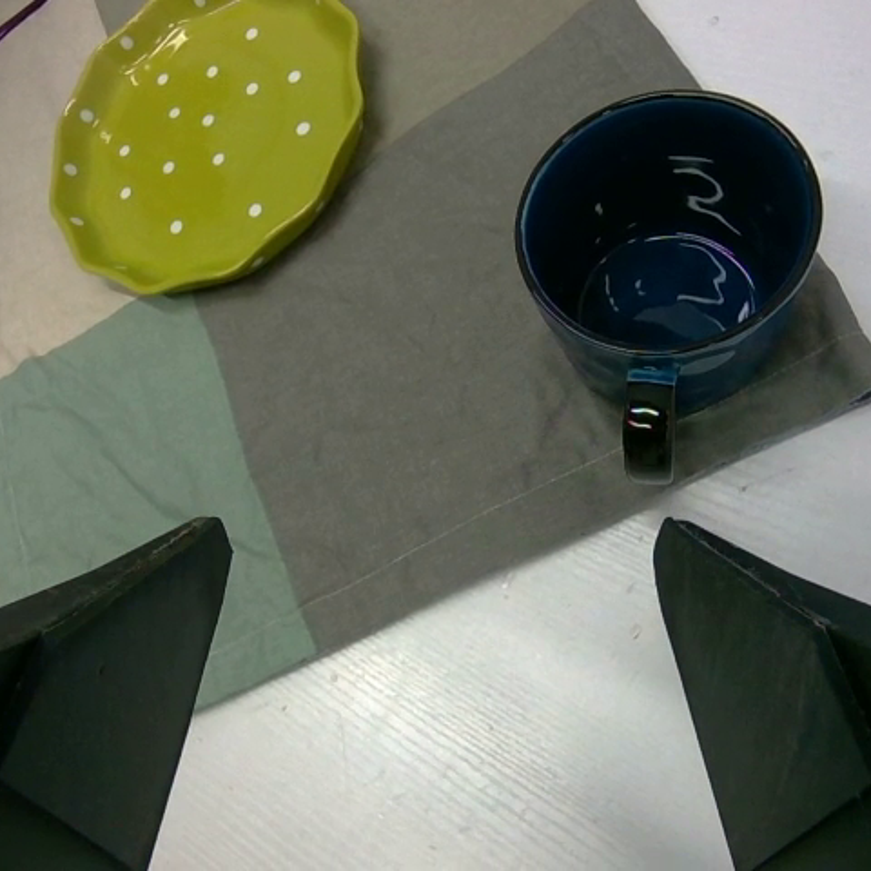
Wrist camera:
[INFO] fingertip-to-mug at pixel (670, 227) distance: 7.6 inches
